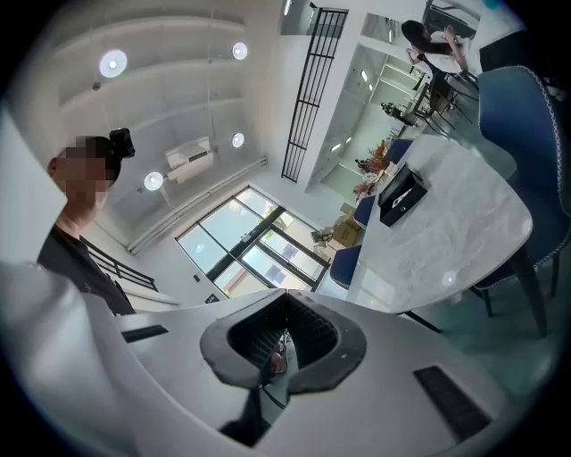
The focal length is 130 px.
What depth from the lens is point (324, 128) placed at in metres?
3.392

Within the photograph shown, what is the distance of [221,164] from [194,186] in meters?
1.326

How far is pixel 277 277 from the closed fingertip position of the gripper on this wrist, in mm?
3924

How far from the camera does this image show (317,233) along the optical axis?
13.040 feet

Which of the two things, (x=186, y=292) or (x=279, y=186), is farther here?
(x=279, y=186)

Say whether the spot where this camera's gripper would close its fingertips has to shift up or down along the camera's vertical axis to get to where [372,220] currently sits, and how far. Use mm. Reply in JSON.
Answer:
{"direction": "up", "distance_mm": 86}

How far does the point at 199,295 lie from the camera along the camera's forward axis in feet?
9.372

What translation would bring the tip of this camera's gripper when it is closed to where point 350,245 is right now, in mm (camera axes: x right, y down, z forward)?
(1603, 433, 3109)

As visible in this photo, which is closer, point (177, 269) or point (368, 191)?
point (177, 269)

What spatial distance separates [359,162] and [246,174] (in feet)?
16.417

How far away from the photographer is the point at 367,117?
4.007 metres

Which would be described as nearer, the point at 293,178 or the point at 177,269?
the point at 177,269

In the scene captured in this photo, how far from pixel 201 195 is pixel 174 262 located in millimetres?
2259

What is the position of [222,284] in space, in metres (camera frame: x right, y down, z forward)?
(-1.798, 1.635, 3.399)

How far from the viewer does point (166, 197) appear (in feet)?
10.633

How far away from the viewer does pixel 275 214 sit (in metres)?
4.785

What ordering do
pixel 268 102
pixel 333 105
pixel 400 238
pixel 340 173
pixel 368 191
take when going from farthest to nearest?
1. pixel 340 173
2. pixel 368 191
3. pixel 268 102
4. pixel 333 105
5. pixel 400 238

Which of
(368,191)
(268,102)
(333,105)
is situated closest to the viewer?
(333,105)

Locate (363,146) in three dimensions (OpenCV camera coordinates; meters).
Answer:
(3.312, -3.420, 4.909)

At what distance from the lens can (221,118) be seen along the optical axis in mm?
3509

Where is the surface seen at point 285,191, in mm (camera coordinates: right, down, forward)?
(-74, -1323, 5105)

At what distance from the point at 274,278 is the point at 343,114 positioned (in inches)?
214.95

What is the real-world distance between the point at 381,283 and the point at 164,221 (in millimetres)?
4992

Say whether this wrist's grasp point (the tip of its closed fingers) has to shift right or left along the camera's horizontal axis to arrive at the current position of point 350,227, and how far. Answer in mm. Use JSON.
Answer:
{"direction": "right", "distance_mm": 1725}

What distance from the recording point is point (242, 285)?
3492 mm

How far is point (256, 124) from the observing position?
436.7cm

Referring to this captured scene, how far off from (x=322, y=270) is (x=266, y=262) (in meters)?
1.727
